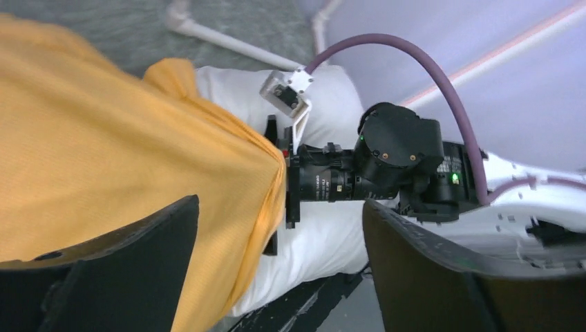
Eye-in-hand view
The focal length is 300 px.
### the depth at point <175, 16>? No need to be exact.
The depth is 56 cm.

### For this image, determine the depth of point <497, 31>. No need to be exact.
The camera is 58 cm from point <497, 31>.

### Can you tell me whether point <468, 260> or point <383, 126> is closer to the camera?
The closer one is point <468, 260>.

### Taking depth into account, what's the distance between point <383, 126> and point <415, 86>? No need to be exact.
Looks like 57 cm.

